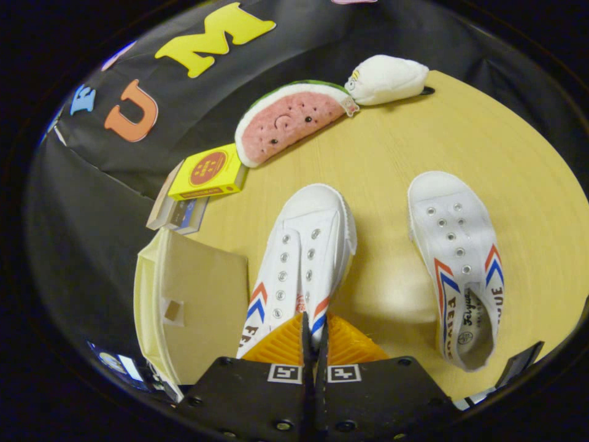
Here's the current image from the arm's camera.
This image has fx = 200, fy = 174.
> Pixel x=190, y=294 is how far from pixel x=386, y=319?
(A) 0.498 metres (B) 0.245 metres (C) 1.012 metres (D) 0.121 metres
B
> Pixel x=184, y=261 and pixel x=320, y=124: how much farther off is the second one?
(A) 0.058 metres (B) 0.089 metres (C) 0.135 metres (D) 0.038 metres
C
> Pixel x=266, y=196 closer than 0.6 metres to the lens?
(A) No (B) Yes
B
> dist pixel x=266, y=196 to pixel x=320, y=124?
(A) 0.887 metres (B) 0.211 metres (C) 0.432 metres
B
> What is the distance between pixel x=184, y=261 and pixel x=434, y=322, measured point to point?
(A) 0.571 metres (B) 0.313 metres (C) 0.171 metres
B
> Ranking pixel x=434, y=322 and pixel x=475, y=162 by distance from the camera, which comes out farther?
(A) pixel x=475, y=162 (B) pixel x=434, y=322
A
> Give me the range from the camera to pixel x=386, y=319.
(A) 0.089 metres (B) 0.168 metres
B
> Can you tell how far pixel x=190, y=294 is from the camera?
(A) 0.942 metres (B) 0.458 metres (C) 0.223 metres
C
